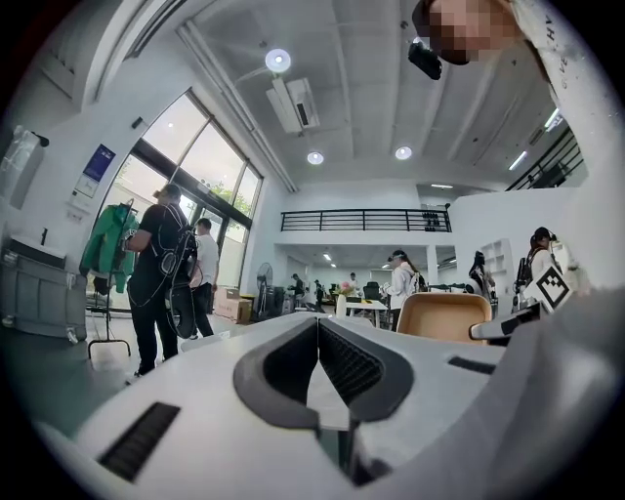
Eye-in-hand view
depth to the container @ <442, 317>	22 centimeters
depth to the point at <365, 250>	524 centimeters
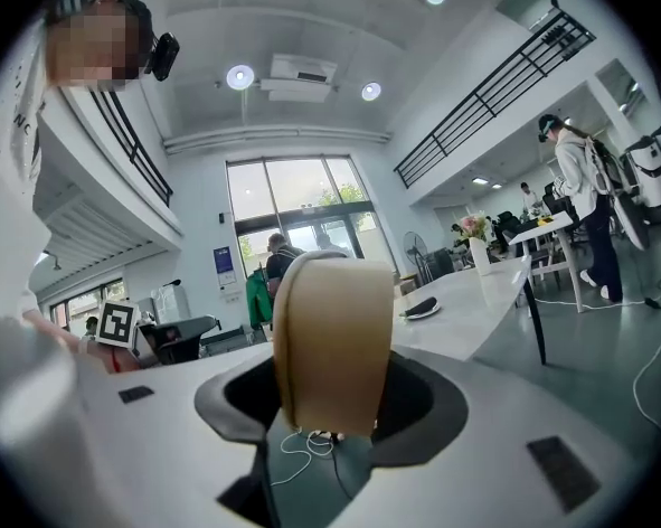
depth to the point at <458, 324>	38 centimeters
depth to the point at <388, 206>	420 centimeters
